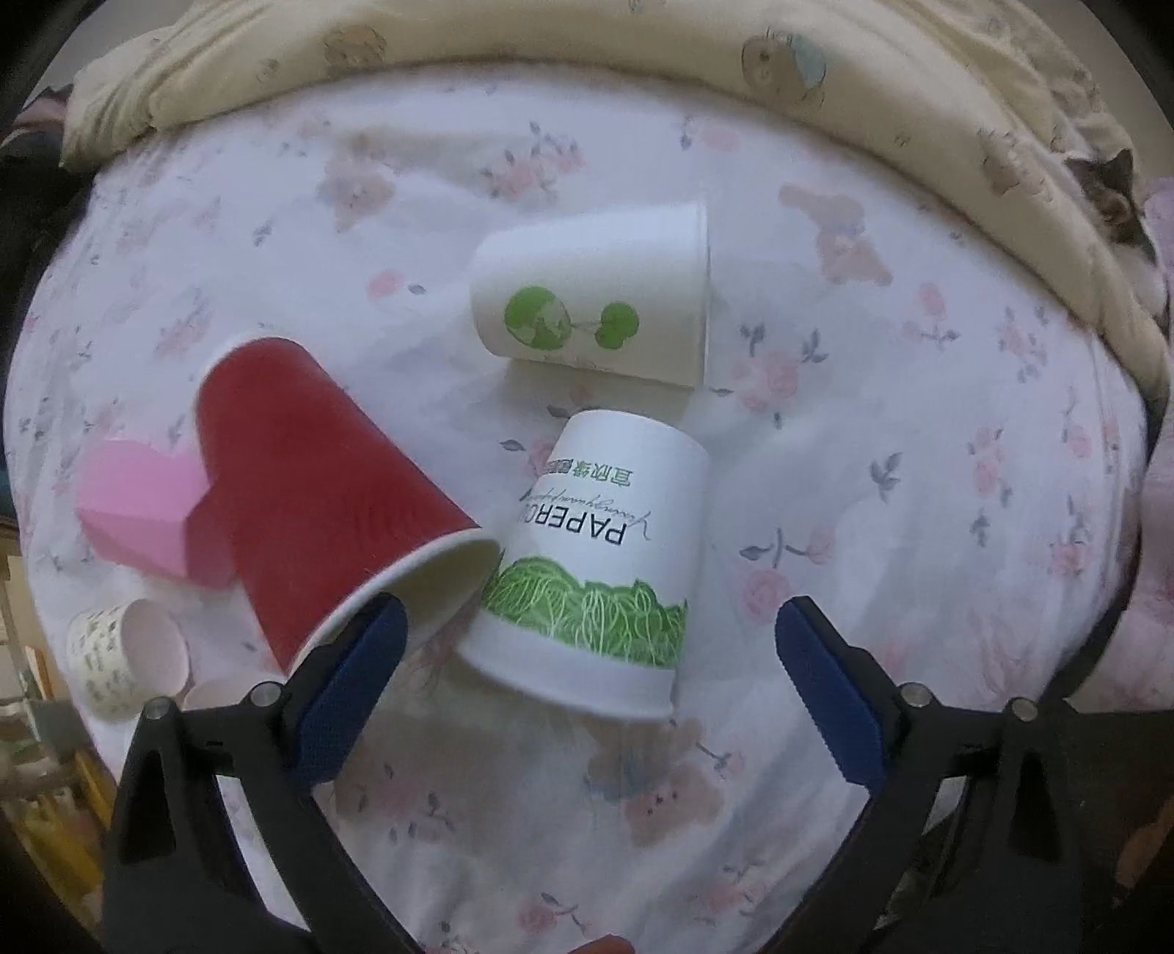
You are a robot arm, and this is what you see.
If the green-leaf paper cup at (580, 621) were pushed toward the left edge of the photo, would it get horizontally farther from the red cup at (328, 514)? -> No.
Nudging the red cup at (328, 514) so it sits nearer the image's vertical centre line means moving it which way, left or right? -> Right.
